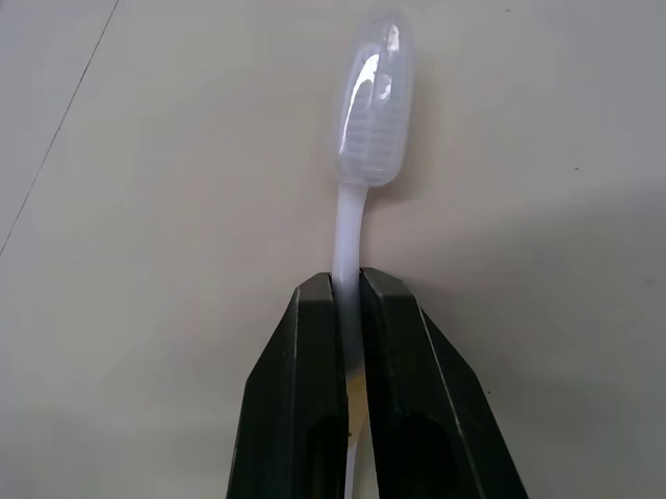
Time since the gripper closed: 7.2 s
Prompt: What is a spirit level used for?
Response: A spirit level is used to check whether a surface is perfectly horizontal or vertical.

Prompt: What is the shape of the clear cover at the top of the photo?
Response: Long with rounded ends

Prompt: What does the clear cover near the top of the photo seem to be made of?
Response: It seems to be made of see-through plastic.

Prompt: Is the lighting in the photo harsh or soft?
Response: Soft and fairly dim

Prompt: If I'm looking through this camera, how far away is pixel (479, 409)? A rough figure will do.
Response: Approximately 60 mm

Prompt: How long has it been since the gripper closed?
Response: It has been 7.2 seconds since the gripper closed.

